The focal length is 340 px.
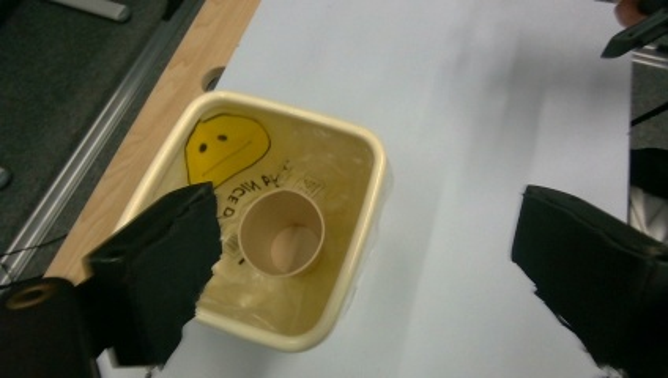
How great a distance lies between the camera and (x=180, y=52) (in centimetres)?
49.6

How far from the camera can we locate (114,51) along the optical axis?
1311 millimetres

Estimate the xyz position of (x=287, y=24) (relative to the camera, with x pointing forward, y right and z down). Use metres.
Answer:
(0.480, -0.066, -0.233)

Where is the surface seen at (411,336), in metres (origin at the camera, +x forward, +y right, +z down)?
(0.330, 0.075, 0.142)

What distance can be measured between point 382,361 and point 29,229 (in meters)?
1.263

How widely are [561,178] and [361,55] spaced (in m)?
0.284

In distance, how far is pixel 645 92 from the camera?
1126 mm

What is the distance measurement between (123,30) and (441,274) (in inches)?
60.97

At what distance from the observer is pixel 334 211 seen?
346 millimetres

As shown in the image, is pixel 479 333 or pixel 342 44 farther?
pixel 342 44

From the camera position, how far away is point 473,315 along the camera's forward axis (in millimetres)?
334

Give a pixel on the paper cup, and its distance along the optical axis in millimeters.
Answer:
(281, 232), 358 millimeters

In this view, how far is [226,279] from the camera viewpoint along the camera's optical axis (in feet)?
1.109

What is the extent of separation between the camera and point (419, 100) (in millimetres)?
425

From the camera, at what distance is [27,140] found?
1191 mm

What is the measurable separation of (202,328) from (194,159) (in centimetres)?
17.3

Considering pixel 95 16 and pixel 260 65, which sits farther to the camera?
pixel 95 16

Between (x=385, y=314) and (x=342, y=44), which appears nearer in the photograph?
(x=385, y=314)
